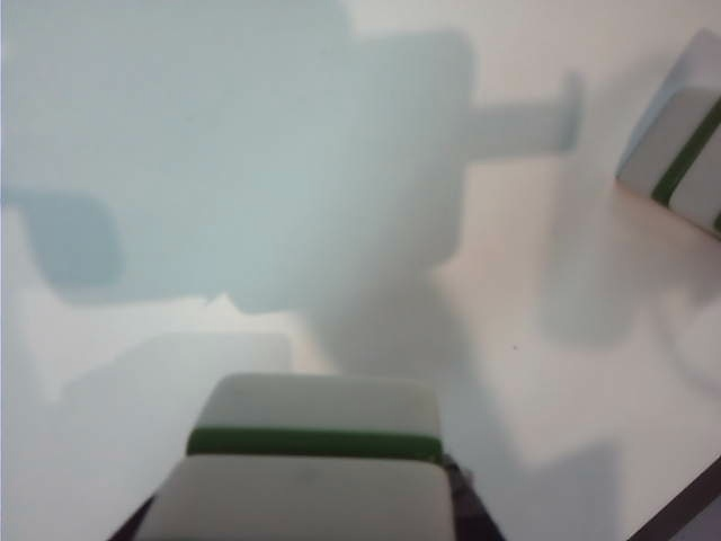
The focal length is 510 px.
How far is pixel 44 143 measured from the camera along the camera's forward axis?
0.128 meters

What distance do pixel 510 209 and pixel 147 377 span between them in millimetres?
124

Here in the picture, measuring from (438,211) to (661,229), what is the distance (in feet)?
0.252

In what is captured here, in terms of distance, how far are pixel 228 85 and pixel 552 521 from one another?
21.4 cm

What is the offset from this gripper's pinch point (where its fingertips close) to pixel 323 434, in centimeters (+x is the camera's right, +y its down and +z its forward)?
(0.2, -1.1, -0.9)

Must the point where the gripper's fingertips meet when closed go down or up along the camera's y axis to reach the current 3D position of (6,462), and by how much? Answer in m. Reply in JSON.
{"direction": "down", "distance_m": 0.024}

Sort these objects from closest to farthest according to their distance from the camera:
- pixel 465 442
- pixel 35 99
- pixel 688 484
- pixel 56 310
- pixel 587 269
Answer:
pixel 35 99 < pixel 56 310 < pixel 587 269 < pixel 465 442 < pixel 688 484

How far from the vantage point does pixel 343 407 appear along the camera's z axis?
9.2 cm

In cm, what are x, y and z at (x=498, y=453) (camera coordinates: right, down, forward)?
(5.0, 7.1, 20.0)

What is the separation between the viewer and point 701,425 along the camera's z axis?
212 millimetres

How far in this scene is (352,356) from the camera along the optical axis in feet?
0.557

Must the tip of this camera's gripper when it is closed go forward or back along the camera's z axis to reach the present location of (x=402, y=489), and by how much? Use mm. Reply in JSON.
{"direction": "back", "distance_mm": 19}

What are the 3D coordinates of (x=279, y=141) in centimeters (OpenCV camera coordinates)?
(-2.4, -3.5, 13.7)

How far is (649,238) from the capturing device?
0.169 m

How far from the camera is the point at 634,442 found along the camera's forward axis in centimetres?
21.0

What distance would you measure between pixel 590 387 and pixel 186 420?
14.6 cm

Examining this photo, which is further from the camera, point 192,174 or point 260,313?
point 260,313

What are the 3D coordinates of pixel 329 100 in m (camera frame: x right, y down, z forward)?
(-0.011, -0.045, 0.135)

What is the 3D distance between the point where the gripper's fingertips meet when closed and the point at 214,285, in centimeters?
7.5

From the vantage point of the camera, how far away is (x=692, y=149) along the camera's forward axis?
13.5 centimetres

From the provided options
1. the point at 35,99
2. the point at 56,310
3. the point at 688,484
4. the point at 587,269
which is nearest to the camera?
the point at 35,99

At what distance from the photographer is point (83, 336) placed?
151mm

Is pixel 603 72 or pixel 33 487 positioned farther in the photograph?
pixel 33 487

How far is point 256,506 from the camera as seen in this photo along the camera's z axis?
72mm

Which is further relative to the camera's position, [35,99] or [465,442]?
[465,442]

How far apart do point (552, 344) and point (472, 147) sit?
7.9 centimetres

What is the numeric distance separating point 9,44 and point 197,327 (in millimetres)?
85
